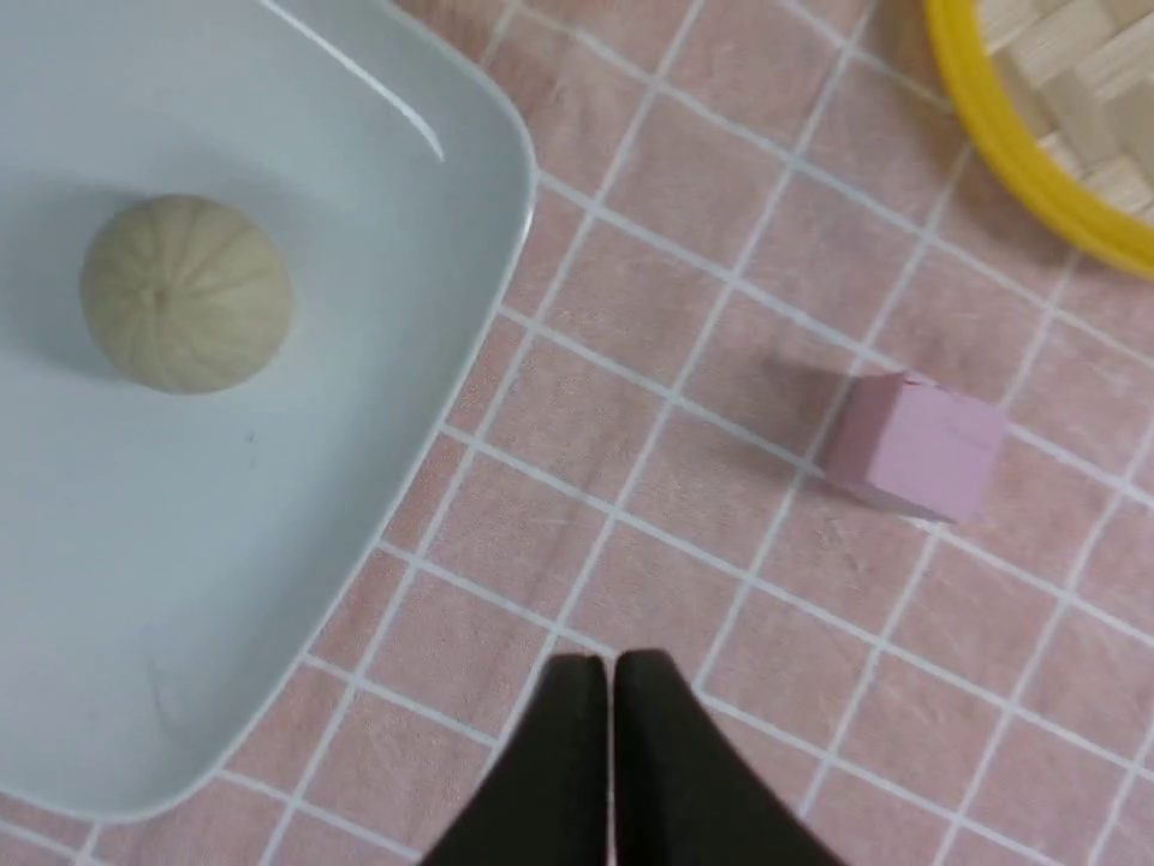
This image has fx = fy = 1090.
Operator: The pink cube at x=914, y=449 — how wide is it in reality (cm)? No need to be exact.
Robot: Somewhere near 5 cm.
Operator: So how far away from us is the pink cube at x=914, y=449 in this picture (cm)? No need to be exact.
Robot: Roughly 31 cm.
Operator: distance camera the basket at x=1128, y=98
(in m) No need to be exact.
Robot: Roughly 0.34 m from the viewpoint.
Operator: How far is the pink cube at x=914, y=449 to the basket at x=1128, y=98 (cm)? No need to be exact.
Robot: Roughly 13 cm in a straight line.
